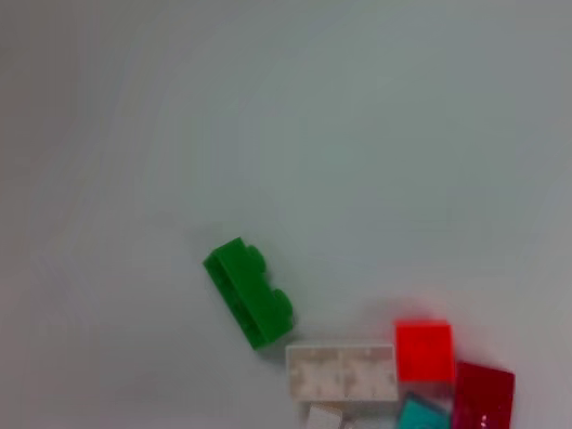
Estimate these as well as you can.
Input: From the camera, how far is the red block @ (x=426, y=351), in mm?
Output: 188mm, roughly.
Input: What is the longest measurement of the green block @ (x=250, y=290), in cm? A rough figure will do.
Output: It comes to about 3cm.
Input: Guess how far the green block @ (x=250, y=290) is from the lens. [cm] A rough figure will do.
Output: Depth: 19cm.
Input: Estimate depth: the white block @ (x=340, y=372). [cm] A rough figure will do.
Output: Depth: 19cm.
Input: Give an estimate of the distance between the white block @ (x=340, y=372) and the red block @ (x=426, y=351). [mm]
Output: About 25mm apart.
